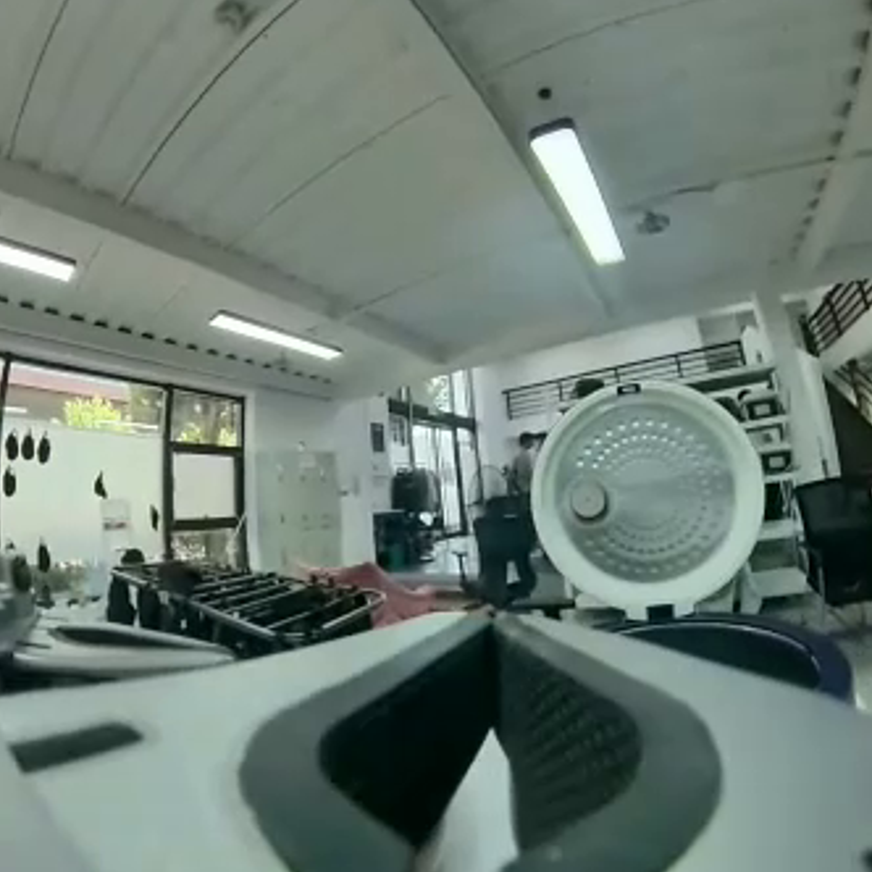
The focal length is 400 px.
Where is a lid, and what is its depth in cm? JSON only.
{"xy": [644, 495], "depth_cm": 44.8}
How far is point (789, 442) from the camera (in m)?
2.709
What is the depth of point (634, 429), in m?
0.465
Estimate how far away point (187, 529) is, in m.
3.390
